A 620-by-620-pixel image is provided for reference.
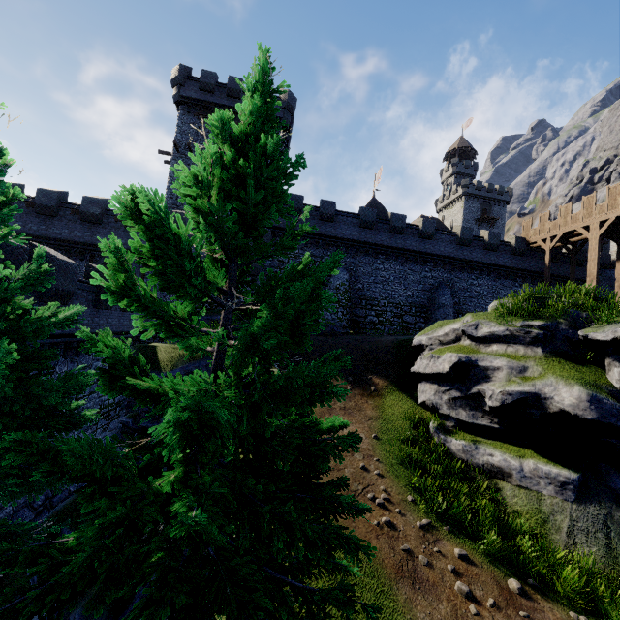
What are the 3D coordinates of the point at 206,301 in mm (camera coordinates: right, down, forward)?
(-8144, -650, 24469)

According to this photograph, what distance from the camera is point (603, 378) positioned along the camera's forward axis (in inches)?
391

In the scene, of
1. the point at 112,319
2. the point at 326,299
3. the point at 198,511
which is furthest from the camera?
the point at 112,319

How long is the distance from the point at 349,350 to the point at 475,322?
8.63m

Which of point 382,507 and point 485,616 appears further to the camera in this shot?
point 382,507

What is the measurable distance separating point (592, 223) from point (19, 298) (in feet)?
115

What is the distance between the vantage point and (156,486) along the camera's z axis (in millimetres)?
3281

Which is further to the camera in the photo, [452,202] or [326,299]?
[452,202]

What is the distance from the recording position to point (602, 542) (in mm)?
8734

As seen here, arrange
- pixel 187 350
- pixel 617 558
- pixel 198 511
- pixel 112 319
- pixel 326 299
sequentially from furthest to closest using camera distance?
1. pixel 112 319
2. pixel 617 558
3. pixel 187 350
4. pixel 326 299
5. pixel 198 511

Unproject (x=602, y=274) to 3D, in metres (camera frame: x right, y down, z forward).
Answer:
(30.21, -3.66, 32.06)

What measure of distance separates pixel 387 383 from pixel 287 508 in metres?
13.9

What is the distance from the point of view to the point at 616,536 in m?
8.71

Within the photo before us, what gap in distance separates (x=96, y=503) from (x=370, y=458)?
991 centimetres

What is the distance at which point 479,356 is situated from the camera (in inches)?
465

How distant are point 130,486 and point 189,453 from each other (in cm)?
89

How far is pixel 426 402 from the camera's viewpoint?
44.7 ft

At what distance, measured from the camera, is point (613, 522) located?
8.89 metres

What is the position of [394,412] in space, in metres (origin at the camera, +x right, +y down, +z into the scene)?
(4.15, 5.00, 15.17)

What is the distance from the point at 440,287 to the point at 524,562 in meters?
24.6

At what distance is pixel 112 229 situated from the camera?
23.3 meters

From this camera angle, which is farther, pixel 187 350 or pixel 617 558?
pixel 617 558

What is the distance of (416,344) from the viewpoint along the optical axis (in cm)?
1506
